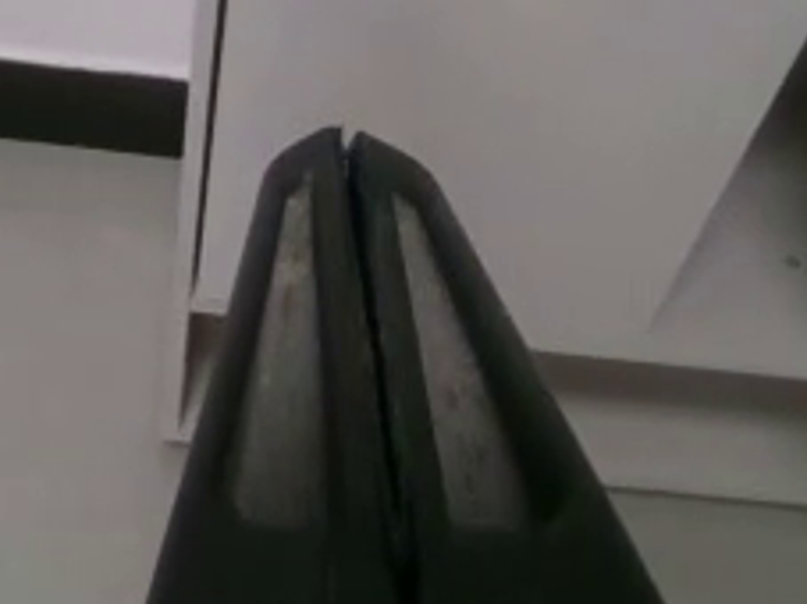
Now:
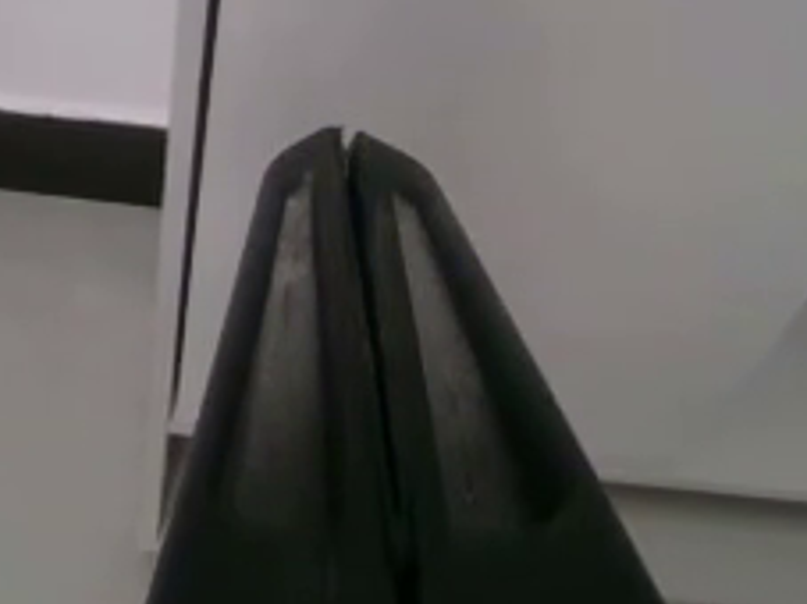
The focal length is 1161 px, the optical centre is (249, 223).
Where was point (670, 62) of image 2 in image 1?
out of view
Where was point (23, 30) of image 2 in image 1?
out of view
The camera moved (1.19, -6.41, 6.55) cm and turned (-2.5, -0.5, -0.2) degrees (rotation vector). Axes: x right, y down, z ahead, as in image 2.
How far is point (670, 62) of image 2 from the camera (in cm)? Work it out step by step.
Match in image 1: out of view, so can't triangulate
Depth ~ 31.7 cm
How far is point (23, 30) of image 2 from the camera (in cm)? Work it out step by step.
Match in image 1: out of view, so can't triangulate
Depth ~ 59.6 cm
